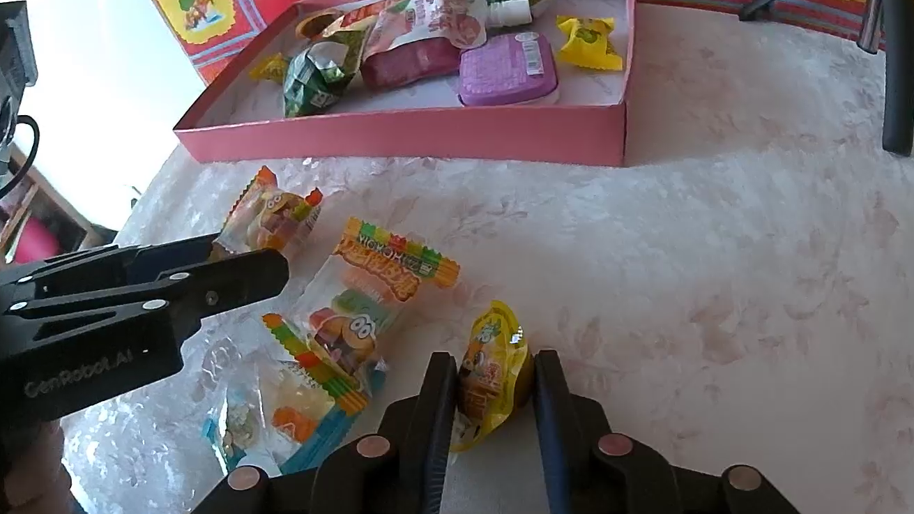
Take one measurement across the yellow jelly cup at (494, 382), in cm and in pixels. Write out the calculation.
Actual span ≈ 3.5 cm
Endpoints: (489, 433), (504, 303)
Apparent span = √((504 - 489)² + (433 - 303)²) = 131 px
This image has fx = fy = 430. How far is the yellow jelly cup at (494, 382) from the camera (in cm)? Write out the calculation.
Distance from the camera = focal length × actual span / apparent span = 430 × 3.5 / 131 = 11.5 cm
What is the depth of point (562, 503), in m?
0.067
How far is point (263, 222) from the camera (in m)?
0.153
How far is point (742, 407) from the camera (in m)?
0.109
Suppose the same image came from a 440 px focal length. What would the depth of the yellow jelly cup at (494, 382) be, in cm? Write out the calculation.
Distance from the camera = focal length × actual span / apparent span = 440 × 3.5 / 131 = 11.8 cm
